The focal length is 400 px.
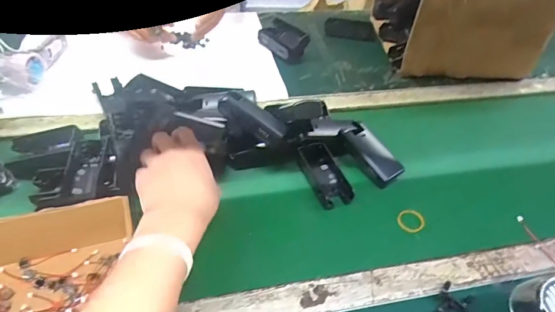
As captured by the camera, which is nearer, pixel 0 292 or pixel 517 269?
pixel 0 292

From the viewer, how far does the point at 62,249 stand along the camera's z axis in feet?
1.546

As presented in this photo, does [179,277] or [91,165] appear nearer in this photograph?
[179,277]

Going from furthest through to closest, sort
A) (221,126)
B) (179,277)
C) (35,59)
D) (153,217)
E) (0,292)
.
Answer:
(35,59) → (221,126) → (0,292) → (153,217) → (179,277)

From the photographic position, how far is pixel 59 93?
0.661 meters

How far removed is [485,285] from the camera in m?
0.482

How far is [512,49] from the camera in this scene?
2.478ft

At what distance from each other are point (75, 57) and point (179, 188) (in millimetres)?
480

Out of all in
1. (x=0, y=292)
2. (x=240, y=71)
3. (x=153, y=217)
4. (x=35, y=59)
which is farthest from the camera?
(x=240, y=71)

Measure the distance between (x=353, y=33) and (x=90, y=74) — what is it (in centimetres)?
52.5

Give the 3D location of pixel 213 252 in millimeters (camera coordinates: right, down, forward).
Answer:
(-90, 136, 563)

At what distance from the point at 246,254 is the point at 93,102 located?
355mm

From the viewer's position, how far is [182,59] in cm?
75.9

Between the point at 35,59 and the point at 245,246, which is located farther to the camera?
the point at 35,59

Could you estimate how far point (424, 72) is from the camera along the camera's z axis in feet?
2.530

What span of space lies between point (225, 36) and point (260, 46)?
8.7 centimetres

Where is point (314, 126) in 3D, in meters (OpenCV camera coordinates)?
(0.057, -0.044, 0.606)

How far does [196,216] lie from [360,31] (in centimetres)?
62.3

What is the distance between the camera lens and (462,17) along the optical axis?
0.697 meters

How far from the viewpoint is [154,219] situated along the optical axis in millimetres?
359

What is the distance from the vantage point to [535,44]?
73.7 centimetres

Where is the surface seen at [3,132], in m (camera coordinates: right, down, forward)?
(-0.403, -0.034, 0.588)

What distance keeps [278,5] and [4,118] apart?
1.207 m
